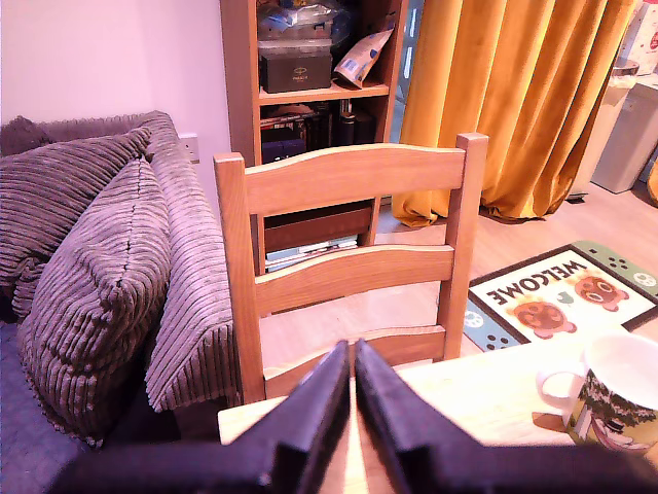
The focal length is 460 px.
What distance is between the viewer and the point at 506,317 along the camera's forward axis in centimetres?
149.6

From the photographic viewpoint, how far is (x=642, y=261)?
5.776 ft

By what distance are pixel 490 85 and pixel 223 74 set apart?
891 millimetres

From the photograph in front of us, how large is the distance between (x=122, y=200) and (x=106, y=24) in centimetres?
56.6

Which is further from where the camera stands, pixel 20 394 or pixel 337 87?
pixel 337 87

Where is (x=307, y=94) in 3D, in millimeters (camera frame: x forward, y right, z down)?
(1223, -63, -413)

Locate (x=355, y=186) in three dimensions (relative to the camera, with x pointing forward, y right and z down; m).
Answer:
(0.509, 0.025, -0.071)

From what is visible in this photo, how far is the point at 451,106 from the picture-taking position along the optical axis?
151.7 centimetres

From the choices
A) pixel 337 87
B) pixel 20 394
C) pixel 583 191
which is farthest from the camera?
pixel 583 191

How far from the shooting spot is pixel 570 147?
1.772 meters

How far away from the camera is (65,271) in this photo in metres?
0.638

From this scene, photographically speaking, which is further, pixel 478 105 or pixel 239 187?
pixel 478 105

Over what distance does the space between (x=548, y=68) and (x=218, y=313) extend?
1481mm

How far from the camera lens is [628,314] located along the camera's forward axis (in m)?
1.516

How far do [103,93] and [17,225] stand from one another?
520mm

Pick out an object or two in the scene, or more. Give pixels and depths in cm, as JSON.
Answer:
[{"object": "wooden chair", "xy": [351, 268], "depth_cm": 54.6}]

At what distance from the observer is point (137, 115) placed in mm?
1194

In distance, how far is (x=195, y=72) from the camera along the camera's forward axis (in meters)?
1.224
